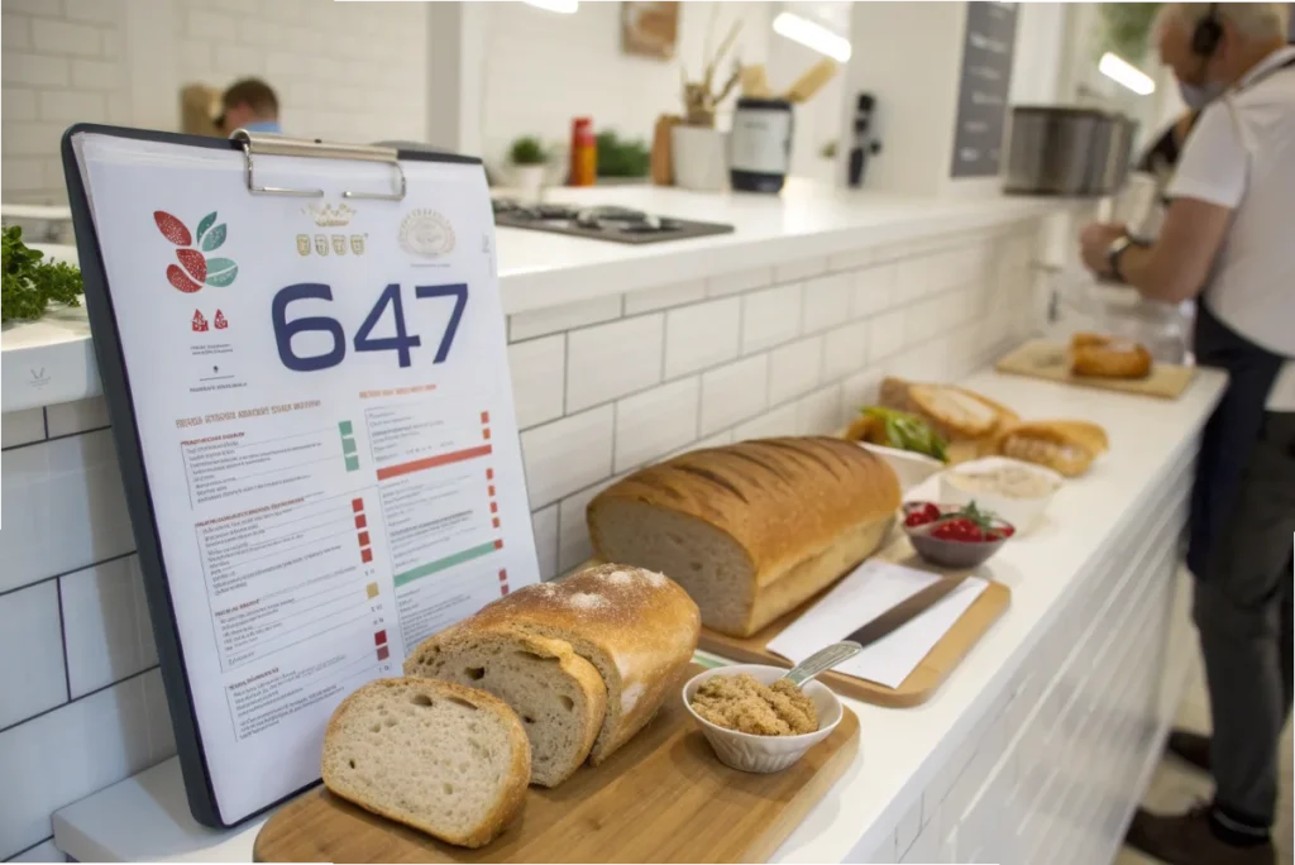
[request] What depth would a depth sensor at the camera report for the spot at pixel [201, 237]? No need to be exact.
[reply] It's roughly 0.73 metres from the lens.
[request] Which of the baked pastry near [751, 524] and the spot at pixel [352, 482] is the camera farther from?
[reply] It would be the baked pastry near [751, 524].
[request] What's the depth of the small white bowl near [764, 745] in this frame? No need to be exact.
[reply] Approximately 0.80 metres.
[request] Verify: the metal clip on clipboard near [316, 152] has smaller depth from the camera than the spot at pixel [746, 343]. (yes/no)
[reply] yes
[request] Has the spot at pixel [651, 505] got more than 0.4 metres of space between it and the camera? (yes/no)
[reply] yes
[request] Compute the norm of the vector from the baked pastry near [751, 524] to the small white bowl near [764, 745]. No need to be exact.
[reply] Roughly 0.20 metres in a straight line.
